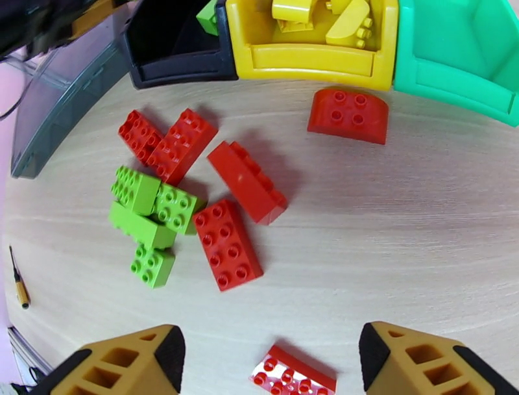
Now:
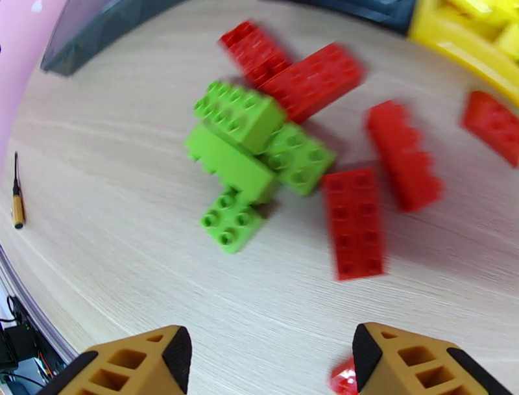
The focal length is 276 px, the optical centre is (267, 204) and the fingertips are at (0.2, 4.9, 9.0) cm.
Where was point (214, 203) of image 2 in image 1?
[135, 255]
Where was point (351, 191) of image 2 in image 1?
[212, 222]
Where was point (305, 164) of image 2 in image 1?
[178, 212]
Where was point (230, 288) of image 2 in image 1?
[166, 315]
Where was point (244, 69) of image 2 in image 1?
[134, 151]
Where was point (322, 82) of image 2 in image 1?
[182, 144]
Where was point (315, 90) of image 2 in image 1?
[178, 153]
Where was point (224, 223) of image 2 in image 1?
[143, 267]
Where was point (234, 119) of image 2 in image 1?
[127, 194]
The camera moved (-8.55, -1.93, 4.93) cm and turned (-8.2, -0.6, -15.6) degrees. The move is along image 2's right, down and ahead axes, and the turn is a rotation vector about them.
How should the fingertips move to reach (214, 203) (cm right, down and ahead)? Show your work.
In image 1: (135, 255)
Lens distortion: too large to triangulate
Depth ≈ 17.6 cm
Right of the camera = (x - centre x) × depth / focal length = (214 - 267) × 17.6 / 276 = -3.4 cm
Down from the camera = (y - centre y) × depth / focal length = (203 - 204) × 17.6 / 276 = -0.1 cm
From the fingertips = (right, down, depth) - fingertips = (-3.4, -0.1, 17.6) - (0.2, 4.9, 9.0) = (-3.6, -5.0, 8.6) cm
Between the fingers? no
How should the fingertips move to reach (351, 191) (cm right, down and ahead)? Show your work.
In image 1: (212, 222)
Lens distortion: small
Without the rotation = (212, 222) rotated by (8.2, 0.6, 15.6) degrees = (217, 168)
Parallax in x = 217 - 351 = -134 px
Pixels from centre = 217 - 267 = -50 px
Depth = (focal length × move right - pixels from centre × move ahead) / parallax = (276 × (-8.55) - (-50) × 4.93) / (-134) = (-2359.8 - (-246.5)) / (-134) = -2113.3 / (-134) = 15.8 cm
Right of the camera ≈ 5.0 cm
Down from the camera ≈ -0.8 cm
From the fingertips = (right, down, depth) - fingertips = (5.0, -0.8, 15.8) - (0.2, 4.9, 9.0) = (4.8, -5.7, 6.8) cm
Between the fingers? no
